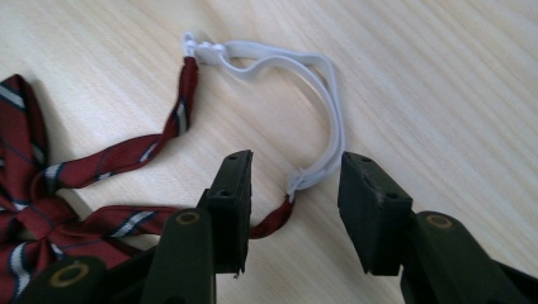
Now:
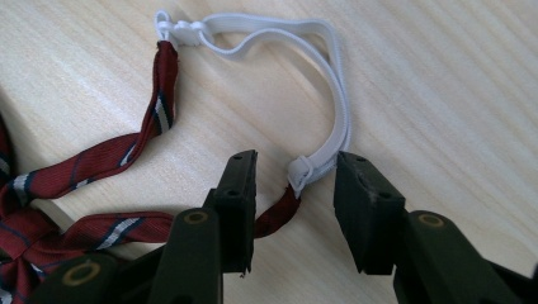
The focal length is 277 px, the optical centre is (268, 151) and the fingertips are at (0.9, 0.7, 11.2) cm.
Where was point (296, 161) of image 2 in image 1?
[295, 166]
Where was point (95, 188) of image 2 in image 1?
[115, 181]
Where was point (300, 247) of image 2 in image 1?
[297, 248]
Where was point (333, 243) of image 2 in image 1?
[327, 245]
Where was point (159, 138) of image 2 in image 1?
[176, 140]
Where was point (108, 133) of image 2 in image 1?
[132, 133]
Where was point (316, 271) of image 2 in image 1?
[311, 271]
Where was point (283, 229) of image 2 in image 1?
[282, 230]
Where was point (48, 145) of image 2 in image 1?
[78, 140]
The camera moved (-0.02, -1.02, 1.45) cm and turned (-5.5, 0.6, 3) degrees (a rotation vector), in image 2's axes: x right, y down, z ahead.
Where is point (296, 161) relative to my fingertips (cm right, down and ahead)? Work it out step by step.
Same point in image 1: (295, 166)
Lens distortion: small
Without the rotation = (295, 166) rotated by (5.5, -0.6, -3) degrees = (292, 138)
Shift in y = 138 - 161 = -23 px
Pixels from centre = 138 - 151 = -13 px
Depth = (focal length × move down - pixels from centre × move ahead) / shift = (277 × (-1.02) - (-13) × 1.45) / (-23) = (-282.54 - (-18.85)) / (-23) = -263.69 / (-23) = 11.5 cm
Right of the camera = (x - centre x) × depth / focal length = (296 - 268) × 11.5 / 277 = 1.2 cm
Down from the camera = (y - centre y) × depth / focal length = (161 - 151) × 11.5 / 277 = 0.4 cm
Offset = (right, down, depth) - fingertips = (1.2, 0.4, 11.5) - (0.9, 0.7, 11.2) = (0.3, -0.3, 0.3) cm
Between the fingers? yes
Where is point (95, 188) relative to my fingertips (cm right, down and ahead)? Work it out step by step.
Same point in image 1: (115, 181)
Lens distortion: small
Without the rotation = (115, 181) rotated by (5.5, -0.6, -3) degrees = (113, 162)
Shift in y = 162 - 188 = -26 px
Pixels from centre = 162 - 151 = 11 px
Depth = (focal length × move down - pixels from centre × move ahead) / shift = (277 × (-1.02) - 11 × 1.45) / (-26) = (-282.54 - 15.95) / (-26) = -298.49 / (-26) = 11.5 cm
Right of the camera = (x - centre x) × depth / focal length = (95 - 268) × 11.5 / 277 = -7.2 cm
Down from the camera = (y - centre y) × depth / focal length = (188 - 151) × 11.5 / 277 = 1.5 cm
Offset = (right, down, depth) - fingertips = (-7.2, 1.5, 11.5) - (0.9, 0.7, 11.2) = (-8.1, 0.8, 0.3) cm
Between the fingers? no
